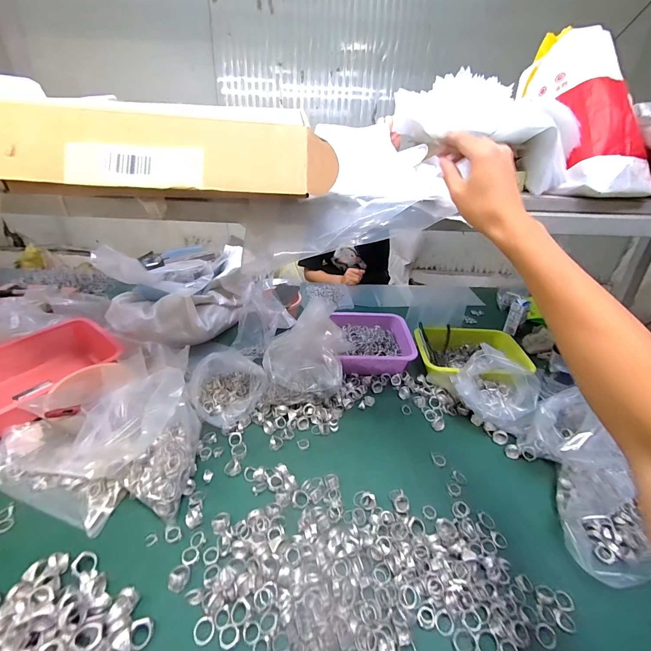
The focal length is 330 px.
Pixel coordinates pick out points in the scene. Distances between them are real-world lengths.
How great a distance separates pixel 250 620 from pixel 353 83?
2230 mm

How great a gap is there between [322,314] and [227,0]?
6.024 feet

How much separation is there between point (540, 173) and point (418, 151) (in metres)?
0.192

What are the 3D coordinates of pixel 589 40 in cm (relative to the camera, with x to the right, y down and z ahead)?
(43.8, -47.1, 49.4)

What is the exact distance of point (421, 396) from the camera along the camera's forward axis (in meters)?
0.789

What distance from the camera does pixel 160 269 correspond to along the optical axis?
0.940 meters

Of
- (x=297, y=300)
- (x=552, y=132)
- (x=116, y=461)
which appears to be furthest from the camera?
(x=297, y=300)

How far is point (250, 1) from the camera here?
5.179 ft

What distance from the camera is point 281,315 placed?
0.869 meters

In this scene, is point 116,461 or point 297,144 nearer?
point 297,144

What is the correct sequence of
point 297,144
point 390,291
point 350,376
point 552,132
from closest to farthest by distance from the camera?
point 297,144 → point 552,132 → point 350,376 → point 390,291

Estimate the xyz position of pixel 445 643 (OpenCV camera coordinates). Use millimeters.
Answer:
(146, 382, 426)

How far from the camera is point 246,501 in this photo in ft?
1.896

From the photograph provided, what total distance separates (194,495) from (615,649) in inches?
23.73

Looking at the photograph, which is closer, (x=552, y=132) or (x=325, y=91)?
(x=552, y=132)

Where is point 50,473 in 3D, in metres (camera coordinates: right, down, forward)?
(-0.458, 0.245, 0.592)

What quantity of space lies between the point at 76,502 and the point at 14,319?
533 millimetres

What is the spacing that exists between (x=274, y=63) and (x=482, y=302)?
171.7 cm

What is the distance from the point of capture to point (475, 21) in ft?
5.189

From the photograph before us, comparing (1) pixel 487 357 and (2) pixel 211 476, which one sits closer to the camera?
(2) pixel 211 476

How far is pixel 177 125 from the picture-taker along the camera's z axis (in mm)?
357

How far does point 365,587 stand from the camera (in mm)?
469

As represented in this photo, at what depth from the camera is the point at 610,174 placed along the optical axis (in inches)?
18.41
